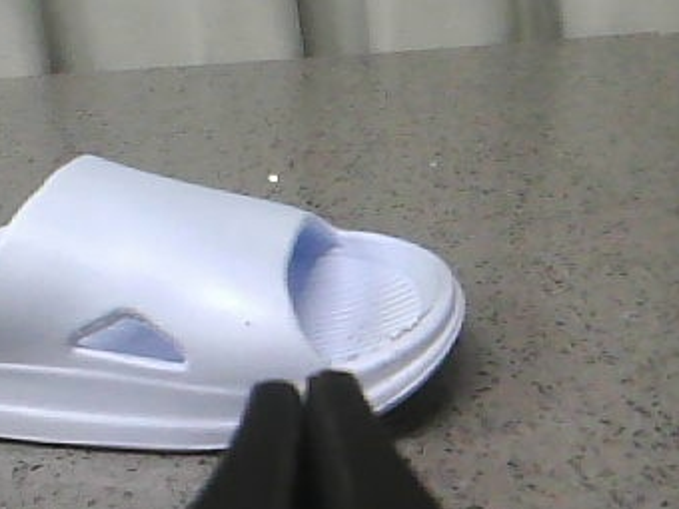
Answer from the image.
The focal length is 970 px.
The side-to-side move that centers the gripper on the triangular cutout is 5 cm left.
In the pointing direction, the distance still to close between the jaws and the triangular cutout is 13 cm.
